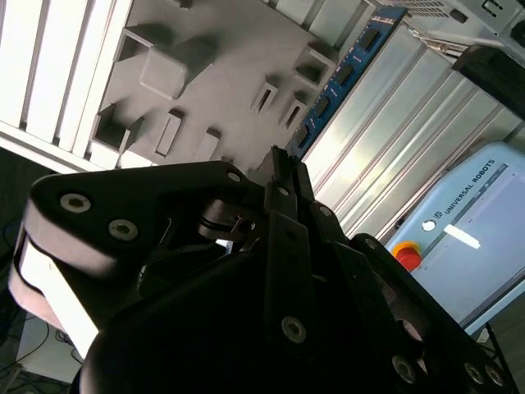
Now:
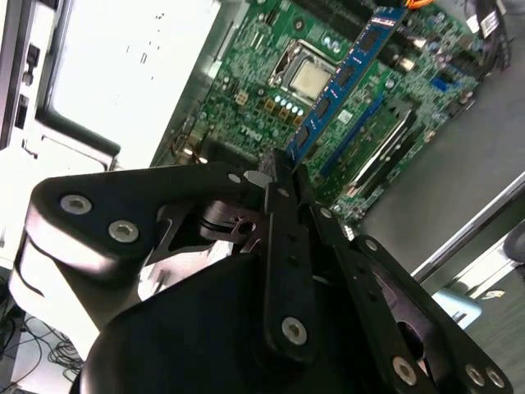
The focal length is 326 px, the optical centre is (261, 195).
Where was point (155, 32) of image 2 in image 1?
out of view
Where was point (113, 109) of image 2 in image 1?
out of view
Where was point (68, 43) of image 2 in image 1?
out of view
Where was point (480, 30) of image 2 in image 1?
out of view
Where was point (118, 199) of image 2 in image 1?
on the gripper
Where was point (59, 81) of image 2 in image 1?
out of view
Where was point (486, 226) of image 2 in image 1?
out of view
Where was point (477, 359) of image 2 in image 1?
on the gripper
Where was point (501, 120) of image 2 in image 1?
out of view
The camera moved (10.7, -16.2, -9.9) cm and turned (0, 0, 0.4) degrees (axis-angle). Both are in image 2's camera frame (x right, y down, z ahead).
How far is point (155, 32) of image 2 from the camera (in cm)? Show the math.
In image 1: out of view, so can't triangulate
Depth by eye ~ 19.5 cm
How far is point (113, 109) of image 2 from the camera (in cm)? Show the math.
In image 1: out of view, so can't triangulate
Depth by eye ~ 22.0 cm
